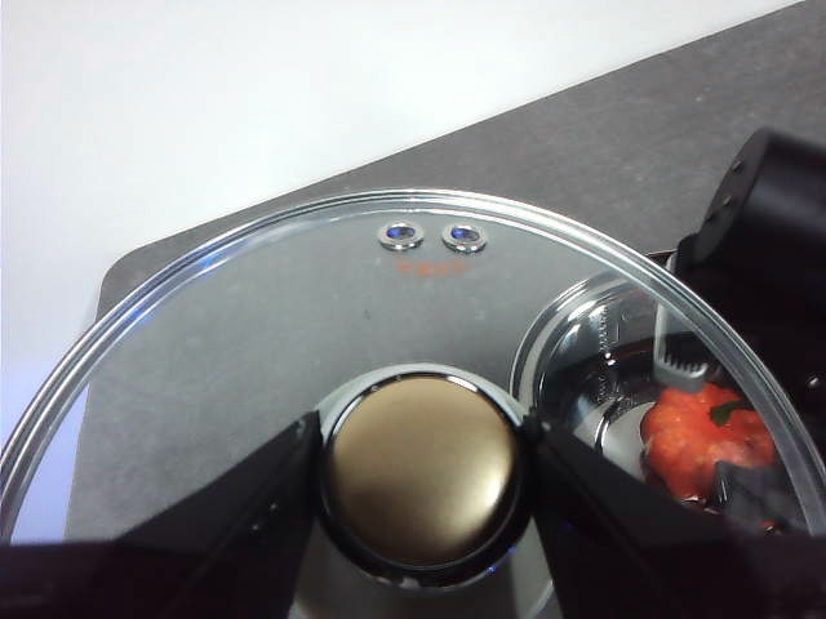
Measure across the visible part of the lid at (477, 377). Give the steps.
Real size ≈ 21.1 cm
Opposite edges: (50, 377), (771, 377)
Apparent size = 771 - 50 = 721 px
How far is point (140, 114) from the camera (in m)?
0.71
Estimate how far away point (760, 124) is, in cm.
71.2
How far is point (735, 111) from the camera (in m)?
0.74
